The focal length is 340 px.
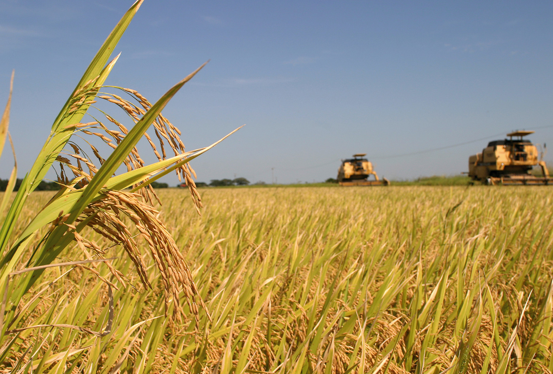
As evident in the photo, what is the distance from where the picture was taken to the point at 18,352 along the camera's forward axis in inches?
41.6

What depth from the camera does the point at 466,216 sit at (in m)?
3.30

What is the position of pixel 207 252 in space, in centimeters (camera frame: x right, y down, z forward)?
(-39, 37, 190)

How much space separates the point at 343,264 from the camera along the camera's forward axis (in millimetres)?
1483

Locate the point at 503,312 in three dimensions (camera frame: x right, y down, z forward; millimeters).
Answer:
(1016, 560, 1514)

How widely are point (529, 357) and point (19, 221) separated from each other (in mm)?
3794

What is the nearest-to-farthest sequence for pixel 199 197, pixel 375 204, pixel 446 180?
pixel 199 197
pixel 375 204
pixel 446 180

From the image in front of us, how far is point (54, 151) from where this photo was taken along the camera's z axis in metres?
0.67

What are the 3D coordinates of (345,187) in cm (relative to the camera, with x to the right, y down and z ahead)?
(302, 4, 1490)

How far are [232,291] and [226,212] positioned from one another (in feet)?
8.55

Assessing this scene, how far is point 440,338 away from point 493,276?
0.56 meters

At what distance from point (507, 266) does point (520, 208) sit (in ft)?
8.92

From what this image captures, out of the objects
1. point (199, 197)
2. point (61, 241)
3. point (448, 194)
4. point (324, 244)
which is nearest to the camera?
point (61, 241)

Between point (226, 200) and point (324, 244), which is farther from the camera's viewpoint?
point (226, 200)

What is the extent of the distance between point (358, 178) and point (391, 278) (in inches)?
886

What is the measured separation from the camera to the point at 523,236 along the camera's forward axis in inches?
99.0

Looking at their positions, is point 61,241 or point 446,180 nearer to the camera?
point 61,241

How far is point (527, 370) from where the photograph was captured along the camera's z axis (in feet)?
3.62

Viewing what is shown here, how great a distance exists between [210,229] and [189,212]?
1.25 metres

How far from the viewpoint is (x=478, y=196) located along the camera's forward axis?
598 cm

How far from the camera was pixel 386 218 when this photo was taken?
11.5 feet

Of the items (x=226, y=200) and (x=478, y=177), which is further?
(x=478, y=177)

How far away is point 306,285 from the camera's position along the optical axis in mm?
1458
